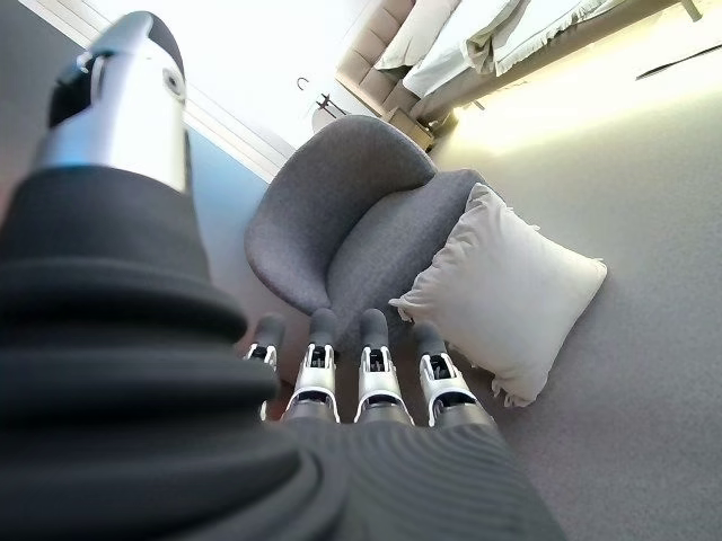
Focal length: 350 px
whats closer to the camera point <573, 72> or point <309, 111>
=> Point <573, 72>
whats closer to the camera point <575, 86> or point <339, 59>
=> Point <575, 86>
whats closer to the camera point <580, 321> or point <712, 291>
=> Point <712, 291>
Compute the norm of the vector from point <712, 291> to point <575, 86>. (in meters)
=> 1.00 meters
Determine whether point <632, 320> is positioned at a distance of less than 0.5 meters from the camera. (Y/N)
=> N
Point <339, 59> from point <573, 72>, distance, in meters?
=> 1.45 meters
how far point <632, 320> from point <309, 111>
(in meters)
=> 2.11 meters
